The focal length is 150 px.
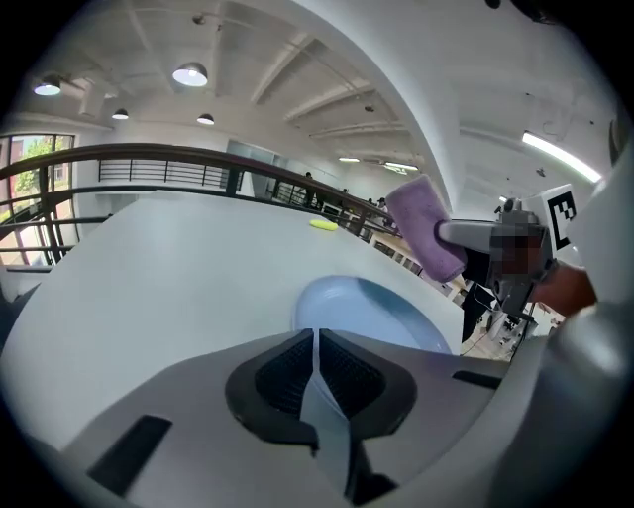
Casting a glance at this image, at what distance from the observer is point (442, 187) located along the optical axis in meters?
2.564

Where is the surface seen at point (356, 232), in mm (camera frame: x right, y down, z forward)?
(443, -270, 1624)

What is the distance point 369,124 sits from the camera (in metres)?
3.390

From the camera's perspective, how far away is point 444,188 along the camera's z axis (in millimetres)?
2556

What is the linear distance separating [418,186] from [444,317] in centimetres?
40.2

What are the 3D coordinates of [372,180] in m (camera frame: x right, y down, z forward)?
(2.315, -3.143, 5.522)

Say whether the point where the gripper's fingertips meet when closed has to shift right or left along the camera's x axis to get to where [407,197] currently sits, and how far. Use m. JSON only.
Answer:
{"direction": "right", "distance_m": 0.095}

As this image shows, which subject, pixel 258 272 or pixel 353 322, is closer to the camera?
pixel 353 322

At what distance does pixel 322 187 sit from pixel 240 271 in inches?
40.43

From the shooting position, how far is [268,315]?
18.5 centimetres

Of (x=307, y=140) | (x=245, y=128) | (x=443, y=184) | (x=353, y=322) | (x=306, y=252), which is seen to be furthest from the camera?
(x=307, y=140)

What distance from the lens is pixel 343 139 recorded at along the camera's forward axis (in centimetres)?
491.4

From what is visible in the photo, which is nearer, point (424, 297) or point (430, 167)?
point (424, 297)

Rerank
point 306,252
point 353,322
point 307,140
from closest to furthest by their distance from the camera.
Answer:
point 353,322
point 306,252
point 307,140

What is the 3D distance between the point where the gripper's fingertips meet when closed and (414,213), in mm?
150

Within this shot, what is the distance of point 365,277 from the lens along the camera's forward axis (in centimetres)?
39.0

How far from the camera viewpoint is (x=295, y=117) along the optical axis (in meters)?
4.322

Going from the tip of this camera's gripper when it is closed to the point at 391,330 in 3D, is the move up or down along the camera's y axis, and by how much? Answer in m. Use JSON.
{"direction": "down", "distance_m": 0.072}

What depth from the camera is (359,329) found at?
208mm

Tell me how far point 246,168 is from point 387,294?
3.043 feet

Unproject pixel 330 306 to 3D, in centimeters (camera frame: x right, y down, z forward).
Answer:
(2.2, 7.8, 23.1)

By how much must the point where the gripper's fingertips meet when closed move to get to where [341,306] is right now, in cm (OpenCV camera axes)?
(3.3, 2.8, 12.9)

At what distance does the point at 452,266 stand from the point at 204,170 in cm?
629.6

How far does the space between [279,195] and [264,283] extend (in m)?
6.740

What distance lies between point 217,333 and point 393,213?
0.247m

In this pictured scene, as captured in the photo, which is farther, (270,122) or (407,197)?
(270,122)

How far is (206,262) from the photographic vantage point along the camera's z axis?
22.5 centimetres
